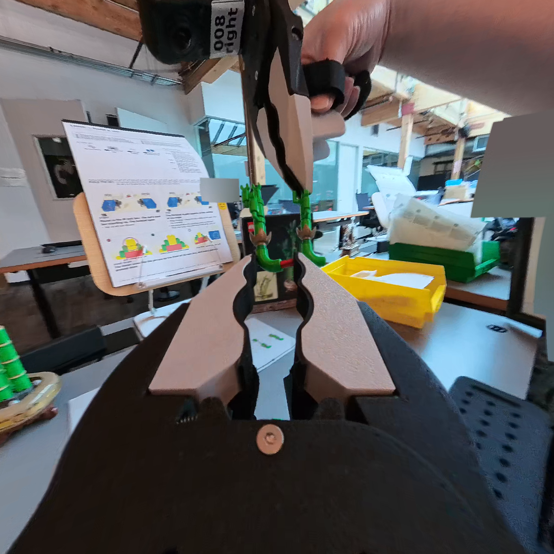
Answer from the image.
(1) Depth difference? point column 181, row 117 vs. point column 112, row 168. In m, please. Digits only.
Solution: 3.7
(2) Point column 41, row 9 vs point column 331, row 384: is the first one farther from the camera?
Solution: Yes
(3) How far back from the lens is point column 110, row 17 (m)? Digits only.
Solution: 2.9
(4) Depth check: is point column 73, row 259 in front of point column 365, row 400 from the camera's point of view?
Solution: No
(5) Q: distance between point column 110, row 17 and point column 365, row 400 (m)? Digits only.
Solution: 4.9
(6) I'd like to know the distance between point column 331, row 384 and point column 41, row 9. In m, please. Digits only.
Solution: 5.3
